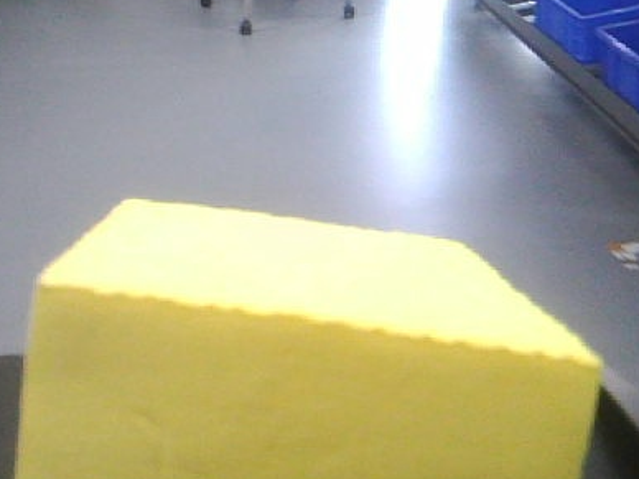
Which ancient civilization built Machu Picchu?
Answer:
Machu Picchu was built by the Inca in the 15th century.
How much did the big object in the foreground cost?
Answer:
Can't tell from the photo
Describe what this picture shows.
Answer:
A large yellow block fills the foreground above a shiny grey floor, with blue bins at the upper right and some caster wheels at the top.
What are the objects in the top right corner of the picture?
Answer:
Blue plastic bins
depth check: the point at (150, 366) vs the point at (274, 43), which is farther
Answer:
The point at (274, 43), I'd say.
